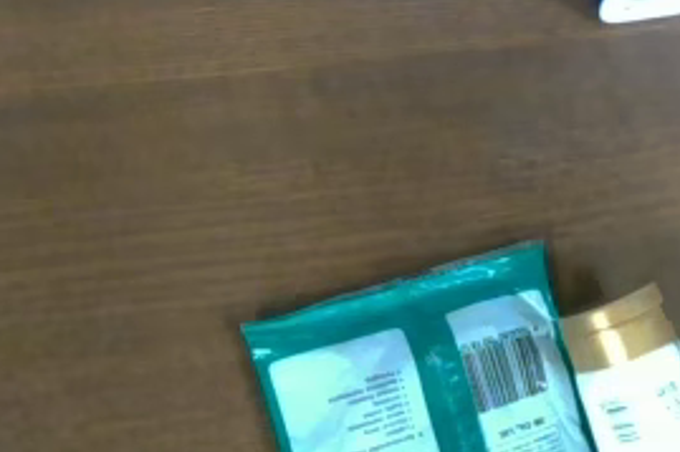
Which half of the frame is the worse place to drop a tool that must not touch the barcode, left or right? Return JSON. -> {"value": "right"}
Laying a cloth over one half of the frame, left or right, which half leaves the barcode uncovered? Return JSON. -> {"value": "left"}
